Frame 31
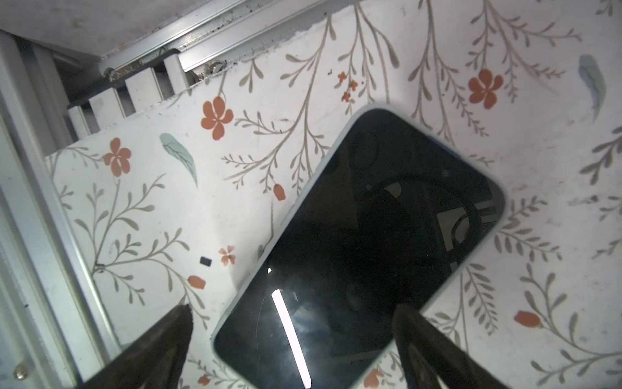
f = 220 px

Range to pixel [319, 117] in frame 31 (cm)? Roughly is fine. 10
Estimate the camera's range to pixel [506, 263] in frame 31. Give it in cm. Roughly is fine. 10
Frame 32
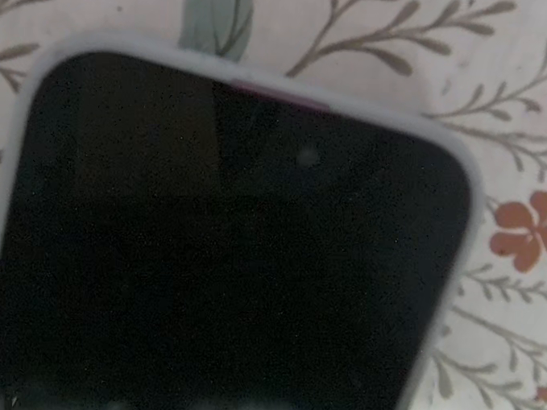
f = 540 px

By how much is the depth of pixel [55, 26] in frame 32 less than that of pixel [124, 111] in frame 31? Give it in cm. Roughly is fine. 6
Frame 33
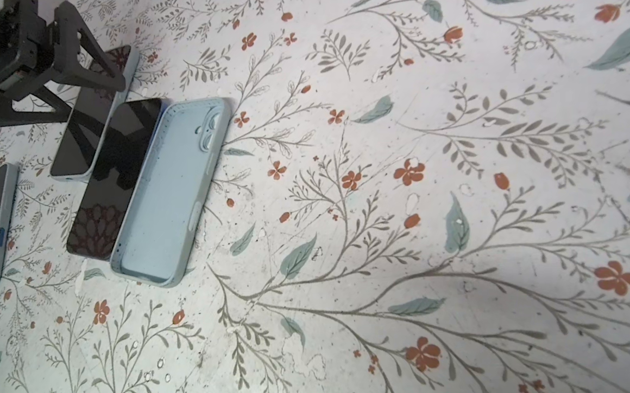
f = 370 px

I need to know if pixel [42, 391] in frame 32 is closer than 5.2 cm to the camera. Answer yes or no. No.
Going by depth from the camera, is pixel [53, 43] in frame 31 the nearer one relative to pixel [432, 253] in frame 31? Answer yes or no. No.
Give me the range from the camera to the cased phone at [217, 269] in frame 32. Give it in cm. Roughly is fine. 9
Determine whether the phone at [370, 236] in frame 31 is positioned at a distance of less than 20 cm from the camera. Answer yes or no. Yes.
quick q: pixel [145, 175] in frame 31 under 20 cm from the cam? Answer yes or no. Yes.
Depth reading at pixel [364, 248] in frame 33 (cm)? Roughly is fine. 21
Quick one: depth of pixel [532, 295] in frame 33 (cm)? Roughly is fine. 17
